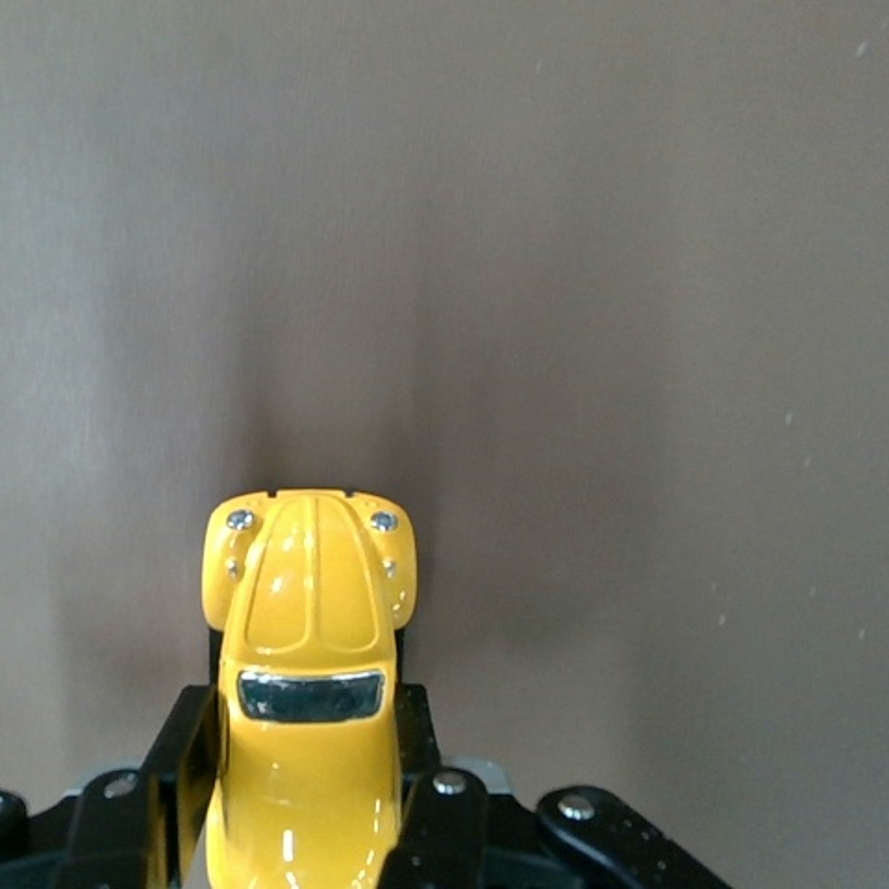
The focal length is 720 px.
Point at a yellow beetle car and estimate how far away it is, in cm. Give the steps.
Location: (310, 569)
Opposite edges: (219, 688), (393, 688)
Span in pixels = 393 - 219 = 174 px
Actual span: about 3.5 cm
Distance = focal length * actual span / span in pixels = 720 * 3.5 / 174 = 14.5 cm
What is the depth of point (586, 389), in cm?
17.7
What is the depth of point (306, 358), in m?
0.17
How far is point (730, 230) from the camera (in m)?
0.18
